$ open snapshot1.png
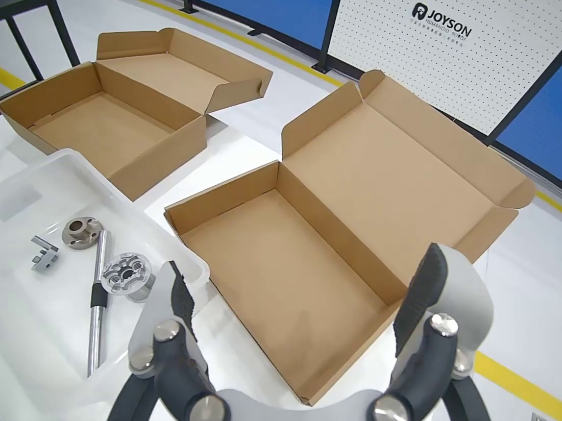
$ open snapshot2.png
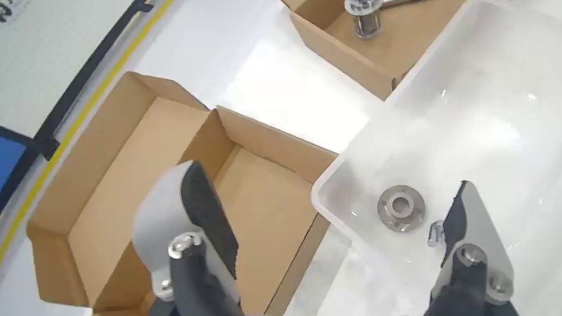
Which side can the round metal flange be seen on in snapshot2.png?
right
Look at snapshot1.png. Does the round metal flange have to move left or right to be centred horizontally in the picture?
right
